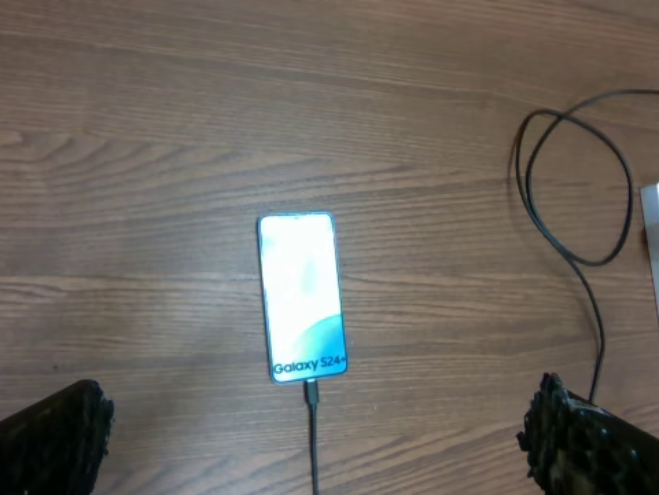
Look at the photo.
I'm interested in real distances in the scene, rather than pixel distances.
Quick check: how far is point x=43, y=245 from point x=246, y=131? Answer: 20.7 centimetres
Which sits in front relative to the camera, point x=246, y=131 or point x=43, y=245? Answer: Point x=43, y=245
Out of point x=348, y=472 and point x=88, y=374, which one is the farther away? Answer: Point x=348, y=472
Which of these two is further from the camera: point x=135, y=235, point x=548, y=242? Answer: Point x=548, y=242
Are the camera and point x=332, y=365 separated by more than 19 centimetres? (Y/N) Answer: Y
